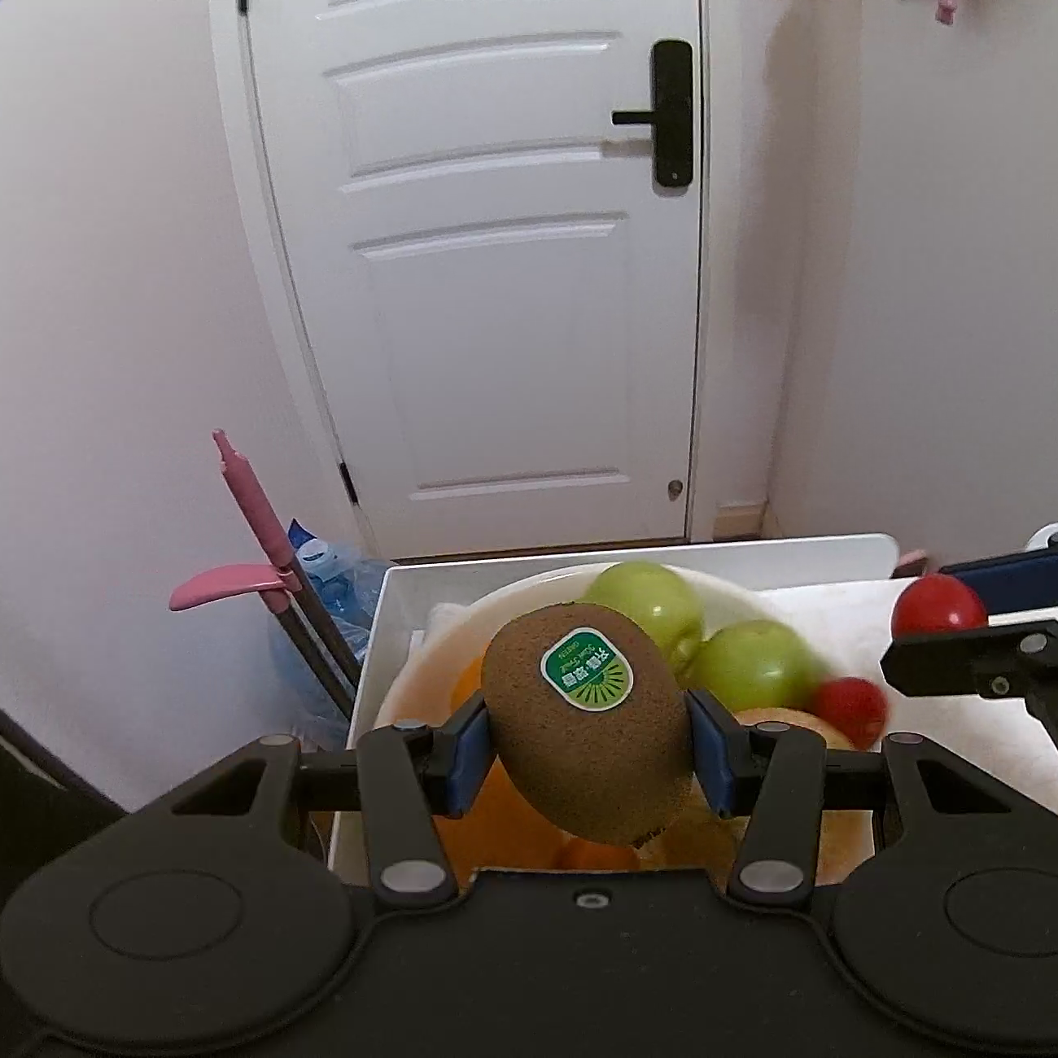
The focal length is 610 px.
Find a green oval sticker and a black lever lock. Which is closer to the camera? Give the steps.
Green oval sticker: pixel (587, 667), depth ≈ 12.9 cm
Black lever lock: pixel (671, 114), depth ≈ 78.1 cm
Comparison: 12.9 < 78.1
Closer: green oval sticker
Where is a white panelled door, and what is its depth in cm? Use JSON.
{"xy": [512, 268], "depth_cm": 98.3}
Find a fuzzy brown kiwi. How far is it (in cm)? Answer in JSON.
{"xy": [589, 720], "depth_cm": 12.2}
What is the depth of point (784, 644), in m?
0.233
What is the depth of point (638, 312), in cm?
105.7
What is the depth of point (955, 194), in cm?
50.2
